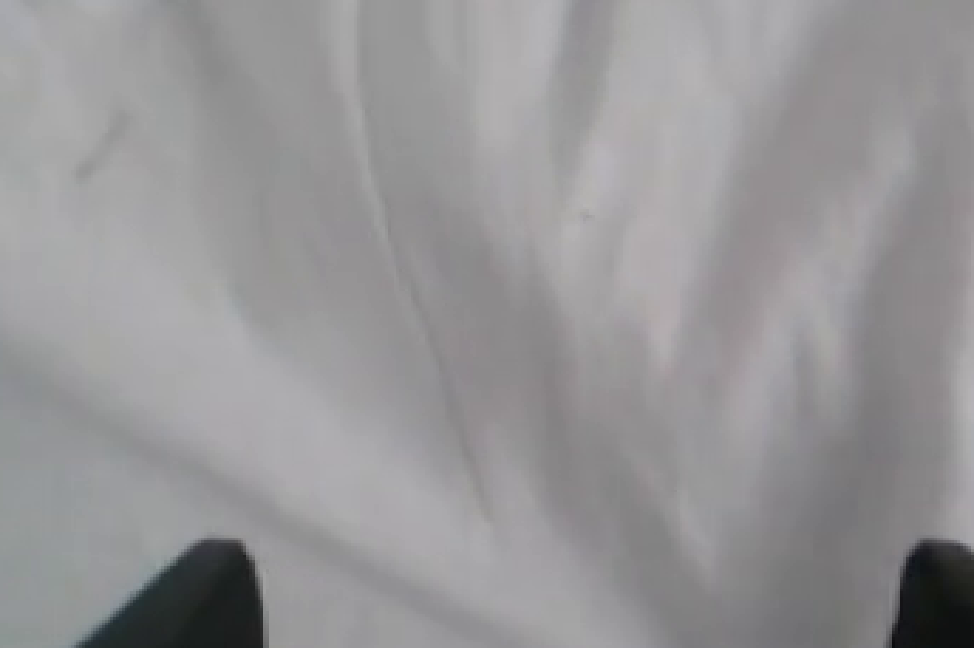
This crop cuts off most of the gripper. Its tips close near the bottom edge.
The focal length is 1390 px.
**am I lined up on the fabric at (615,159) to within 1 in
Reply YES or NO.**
YES

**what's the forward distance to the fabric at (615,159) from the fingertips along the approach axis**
0.113 m

